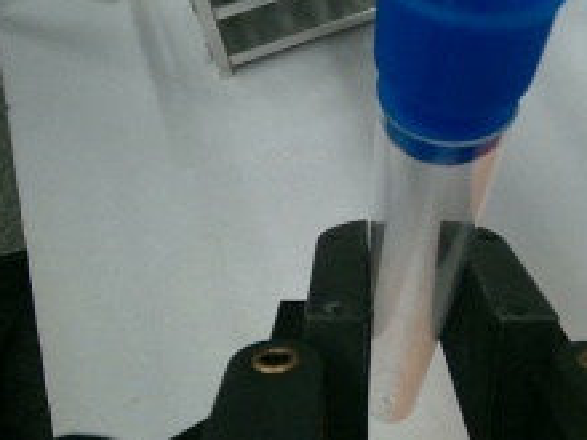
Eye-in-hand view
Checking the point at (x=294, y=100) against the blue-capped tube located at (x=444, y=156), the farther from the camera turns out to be the point at (x=294, y=100).
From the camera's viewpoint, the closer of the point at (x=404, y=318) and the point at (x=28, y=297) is the point at (x=404, y=318).
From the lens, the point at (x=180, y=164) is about 27.5 cm away.
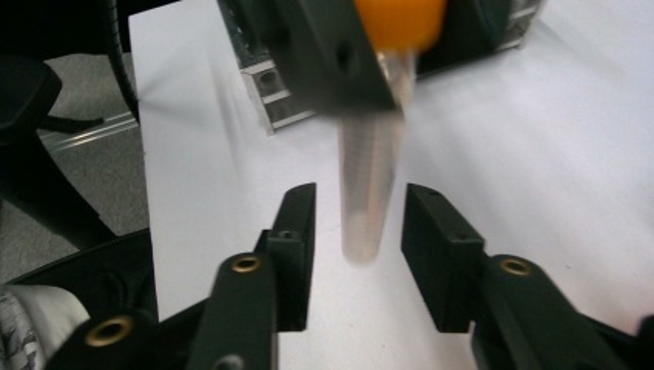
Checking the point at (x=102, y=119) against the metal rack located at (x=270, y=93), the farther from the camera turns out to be the point at (x=102, y=119).
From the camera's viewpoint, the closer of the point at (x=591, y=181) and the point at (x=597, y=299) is the point at (x=597, y=299).
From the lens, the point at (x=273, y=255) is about 7.3 cm away.
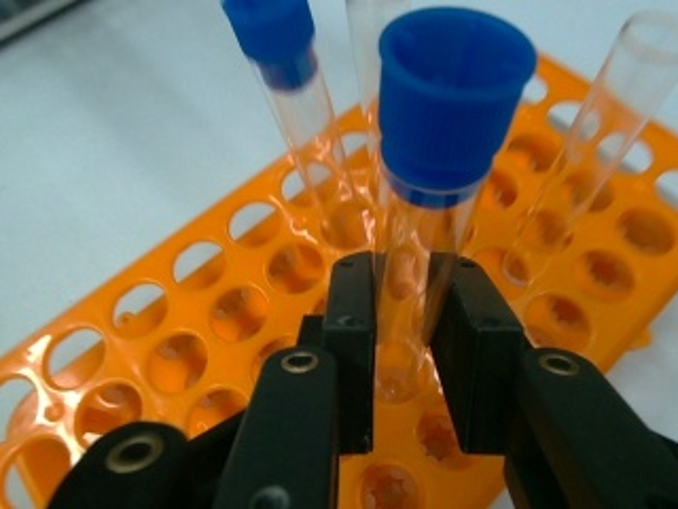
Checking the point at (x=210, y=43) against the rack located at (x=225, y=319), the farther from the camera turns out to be the point at (x=210, y=43).
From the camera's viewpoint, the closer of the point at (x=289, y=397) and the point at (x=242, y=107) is the point at (x=289, y=397).
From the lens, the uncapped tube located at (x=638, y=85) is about 8.6 cm away.
